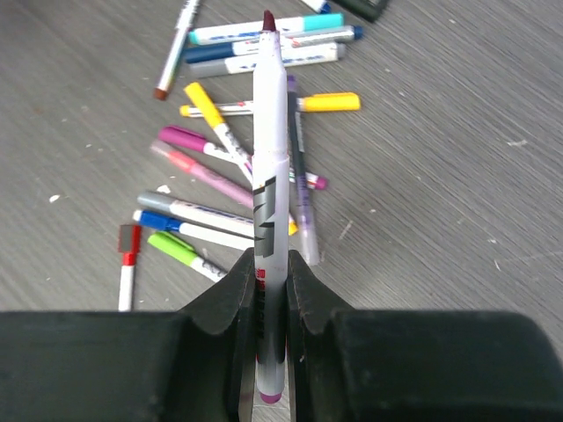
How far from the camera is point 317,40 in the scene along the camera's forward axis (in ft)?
0.865

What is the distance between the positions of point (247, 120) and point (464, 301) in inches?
8.46

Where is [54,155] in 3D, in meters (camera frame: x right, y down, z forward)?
(-0.200, -0.054, 0.308)

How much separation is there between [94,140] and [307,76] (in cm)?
19.2

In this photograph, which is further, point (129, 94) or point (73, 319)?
point (129, 94)

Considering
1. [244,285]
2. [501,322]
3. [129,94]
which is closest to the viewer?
[501,322]

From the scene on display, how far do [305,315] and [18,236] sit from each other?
339 mm

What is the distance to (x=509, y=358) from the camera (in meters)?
0.032

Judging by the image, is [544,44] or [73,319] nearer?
[73,319]

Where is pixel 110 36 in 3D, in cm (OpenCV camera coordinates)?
(-14.7, -15.7, 30.1)

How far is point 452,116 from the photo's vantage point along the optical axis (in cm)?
25.3

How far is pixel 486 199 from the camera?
0.814ft

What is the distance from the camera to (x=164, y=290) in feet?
0.945

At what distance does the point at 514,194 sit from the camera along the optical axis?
0.245 meters

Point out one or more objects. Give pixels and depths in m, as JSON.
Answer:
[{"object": "uncapped white pen", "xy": [270, 149], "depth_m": 0.098}, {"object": "table", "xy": [440, 176], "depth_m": 0.254}]

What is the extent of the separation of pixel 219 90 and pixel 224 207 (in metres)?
0.097

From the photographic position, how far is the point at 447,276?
25.2 centimetres

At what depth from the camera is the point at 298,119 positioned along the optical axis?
253 millimetres
